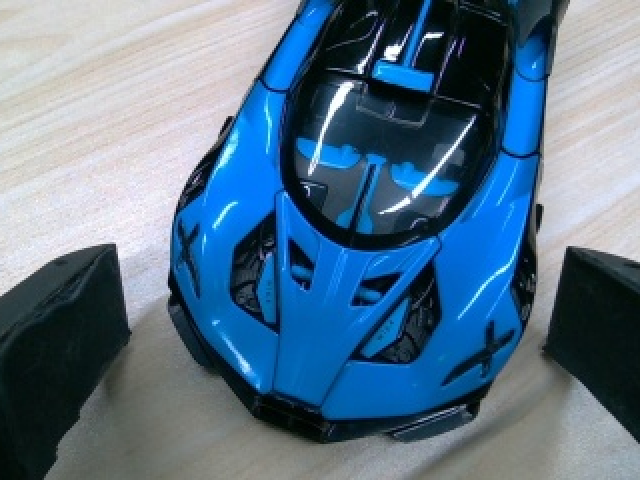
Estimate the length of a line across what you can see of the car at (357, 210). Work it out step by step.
True size ≈ 7.1 cm
Edge pixels: (182, 191), (535, 231)
Apparent size = √((535 − 182)² + (231 − 191)²) = 355 px
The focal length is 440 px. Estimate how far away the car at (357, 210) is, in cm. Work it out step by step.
Distance = focal length × true size ÷ apparent size = 440 × 7.1 ÷ 355 = 8.8 cm
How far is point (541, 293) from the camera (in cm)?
10.4
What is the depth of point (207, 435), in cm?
9.1
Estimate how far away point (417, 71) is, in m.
0.091
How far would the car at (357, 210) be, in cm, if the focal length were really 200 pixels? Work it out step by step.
Distance = focal length × true size ÷ apparent size = 200 × 7.1 ÷ 355 = 4.0 cm
